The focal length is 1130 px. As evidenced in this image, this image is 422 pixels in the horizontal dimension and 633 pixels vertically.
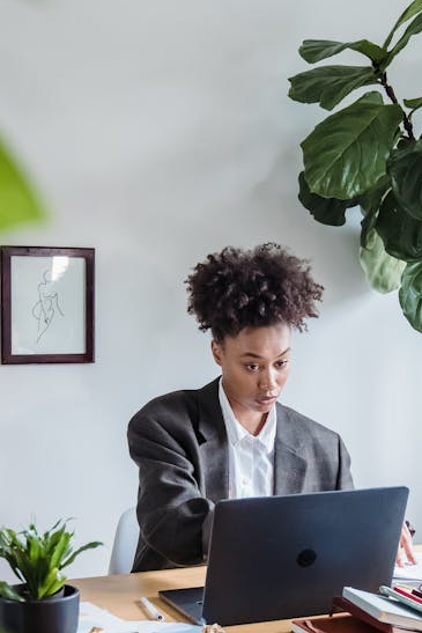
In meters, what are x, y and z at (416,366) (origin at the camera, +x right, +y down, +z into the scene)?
(0.63, 0.15, 3.42)

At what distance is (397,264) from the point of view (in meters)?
3.23

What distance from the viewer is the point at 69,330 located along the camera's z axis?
3063 millimetres

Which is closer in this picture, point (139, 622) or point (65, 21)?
point (139, 622)

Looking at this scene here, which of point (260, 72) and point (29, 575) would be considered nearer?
point (29, 575)

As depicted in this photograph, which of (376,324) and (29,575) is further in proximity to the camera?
(376,324)

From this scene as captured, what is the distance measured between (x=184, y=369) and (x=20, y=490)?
56cm

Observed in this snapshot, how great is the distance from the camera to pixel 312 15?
3323mm

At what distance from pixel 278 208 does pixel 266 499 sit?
1531 mm

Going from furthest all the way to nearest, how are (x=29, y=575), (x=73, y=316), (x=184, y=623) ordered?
(x=73, y=316), (x=184, y=623), (x=29, y=575)

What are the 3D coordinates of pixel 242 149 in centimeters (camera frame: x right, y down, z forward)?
(9, -47, 324)

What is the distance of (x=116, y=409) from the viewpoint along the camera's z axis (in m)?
3.11

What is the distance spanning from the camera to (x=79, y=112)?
3091mm

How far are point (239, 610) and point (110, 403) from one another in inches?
47.3

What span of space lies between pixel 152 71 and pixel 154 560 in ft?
4.49

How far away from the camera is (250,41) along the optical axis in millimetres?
3255

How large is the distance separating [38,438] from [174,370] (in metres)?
0.42

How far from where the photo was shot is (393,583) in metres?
2.13

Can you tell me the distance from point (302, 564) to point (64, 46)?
1684 millimetres

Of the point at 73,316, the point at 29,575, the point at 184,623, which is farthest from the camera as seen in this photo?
the point at 73,316

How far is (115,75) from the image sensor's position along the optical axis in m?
3.12

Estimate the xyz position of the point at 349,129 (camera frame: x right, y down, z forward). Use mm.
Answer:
(362, -487, 2961)

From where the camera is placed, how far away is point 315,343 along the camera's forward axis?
3.29 meters
